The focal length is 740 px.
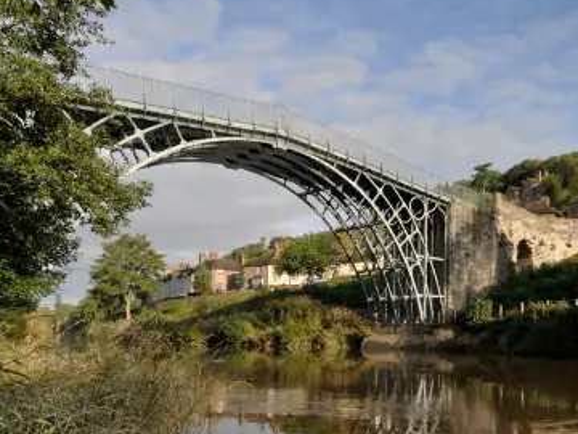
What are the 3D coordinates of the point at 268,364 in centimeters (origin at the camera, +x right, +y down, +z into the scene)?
(-71, 566, 2877)

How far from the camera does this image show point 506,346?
3152cm

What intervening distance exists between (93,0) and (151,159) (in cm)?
2001

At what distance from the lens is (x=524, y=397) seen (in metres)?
16.2

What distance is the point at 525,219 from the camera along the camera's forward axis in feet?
148

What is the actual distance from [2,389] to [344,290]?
1845 inches

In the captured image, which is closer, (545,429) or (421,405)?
(545,429)

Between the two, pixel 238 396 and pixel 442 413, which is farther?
pixel 238 396

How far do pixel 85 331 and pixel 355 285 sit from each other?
4412 centimetres

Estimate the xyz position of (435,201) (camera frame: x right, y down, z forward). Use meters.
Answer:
(8.18, -0.86, 40.31)

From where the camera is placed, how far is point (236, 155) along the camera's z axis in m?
33.1

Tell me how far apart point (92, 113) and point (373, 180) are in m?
15.5

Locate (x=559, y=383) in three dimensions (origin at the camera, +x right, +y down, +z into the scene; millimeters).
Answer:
(7290, 4514, 18998)

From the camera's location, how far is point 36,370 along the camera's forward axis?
6.90 m

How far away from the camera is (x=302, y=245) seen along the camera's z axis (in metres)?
73.8

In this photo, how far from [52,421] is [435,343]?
32.8 m

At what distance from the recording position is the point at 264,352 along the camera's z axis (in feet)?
119

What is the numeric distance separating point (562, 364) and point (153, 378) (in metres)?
22.0

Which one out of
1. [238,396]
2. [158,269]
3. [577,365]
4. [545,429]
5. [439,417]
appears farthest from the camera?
[158,269]

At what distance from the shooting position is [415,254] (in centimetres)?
3825

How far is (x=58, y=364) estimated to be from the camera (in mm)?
7524

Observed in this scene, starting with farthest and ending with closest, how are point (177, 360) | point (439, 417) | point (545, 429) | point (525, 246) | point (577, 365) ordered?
point (525, 246) → point (577, 365) → point (439, 417) → point (545, 429) → point (177, 360)

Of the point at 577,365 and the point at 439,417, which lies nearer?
the point at 439,417
